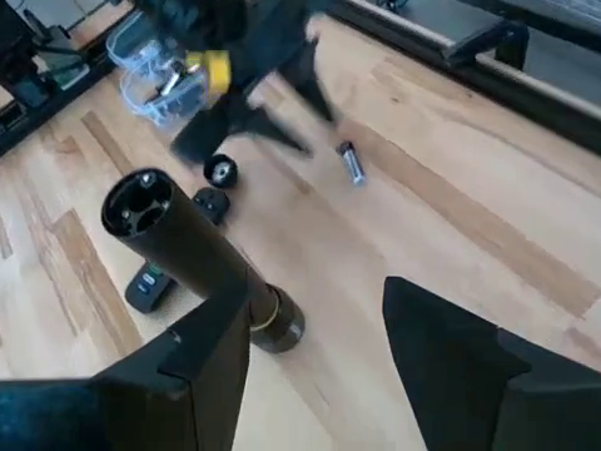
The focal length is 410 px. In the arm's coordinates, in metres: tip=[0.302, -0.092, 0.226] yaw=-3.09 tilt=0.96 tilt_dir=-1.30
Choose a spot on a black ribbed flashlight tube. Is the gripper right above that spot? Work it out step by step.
Black ribbed flashlight tube: at (153, 218)
Where the gripper would land: (390, 413)
Gap right in the image ~ -0.077 m
Gap up in the image ~ 0.054 m
Image right, in the arm's axes = (cos(yaw), sin(yaw)) = (cos(-3.09), sin(-3.09)) = (-0.999, -0.052)
Image up, in the arm's axes = (-sin(yaw), cos(yaw)) = (0.052, -0.999)
Move = gap right * image right + gap up * image up = -0.077 * (-0.999, -0.052) + 0.054 * (0.052, -0.999) = (0.080, -0.050) m
Target = tip + move = (0.302, -0.092) + (0.080, -0.050) = (0.382, -0.142) m
Length of the move = sqrt(0.080**2 + (-0.050)**2) = 0.094 m
Lined up (within 0.02 m)? 0.094 >= 0.02, so no
